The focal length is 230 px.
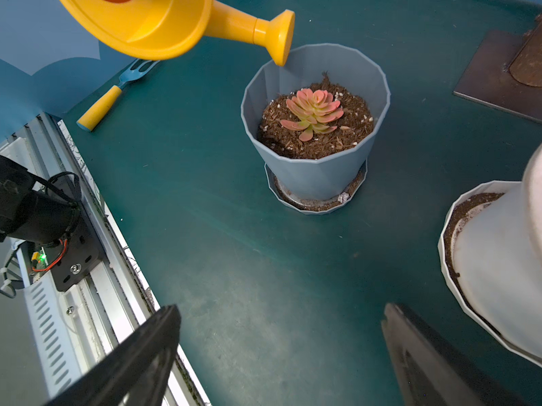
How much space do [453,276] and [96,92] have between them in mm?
723

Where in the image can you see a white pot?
[533,263]

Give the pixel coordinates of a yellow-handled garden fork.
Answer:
(107, 98)

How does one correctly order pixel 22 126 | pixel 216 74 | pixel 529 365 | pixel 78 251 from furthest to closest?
1. pixel 22 126
2. pixel 216 74
3. pixel 78 251
4. pixel 529 365

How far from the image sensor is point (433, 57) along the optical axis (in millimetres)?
360

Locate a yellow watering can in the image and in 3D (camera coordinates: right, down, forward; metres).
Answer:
(149,28), at (-0.084, -0.113, 0.155)

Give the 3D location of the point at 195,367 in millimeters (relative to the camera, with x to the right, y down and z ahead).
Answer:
(-85, 173, 269)

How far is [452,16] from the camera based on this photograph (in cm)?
38.5

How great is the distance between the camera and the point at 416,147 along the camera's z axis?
309 mm

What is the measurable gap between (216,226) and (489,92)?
0.433 metres

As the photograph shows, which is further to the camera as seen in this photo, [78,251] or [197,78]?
[197,78]

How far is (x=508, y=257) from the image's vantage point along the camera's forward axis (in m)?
0.165

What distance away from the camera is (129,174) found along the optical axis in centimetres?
39.6

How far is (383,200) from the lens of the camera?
0.293 meters

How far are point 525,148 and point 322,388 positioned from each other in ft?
1.205

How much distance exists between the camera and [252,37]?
8.08 inches

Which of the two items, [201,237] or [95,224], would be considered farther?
[95,224]

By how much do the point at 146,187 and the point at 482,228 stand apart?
0.435 meters

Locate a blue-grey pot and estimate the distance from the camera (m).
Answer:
(314, 169), 0.200 m

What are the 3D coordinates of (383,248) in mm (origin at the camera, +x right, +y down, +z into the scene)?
(135, 51, 272)

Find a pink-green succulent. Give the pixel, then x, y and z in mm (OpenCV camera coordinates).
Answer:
[313, 110], at (45, -93, 238)

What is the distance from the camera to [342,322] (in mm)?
254
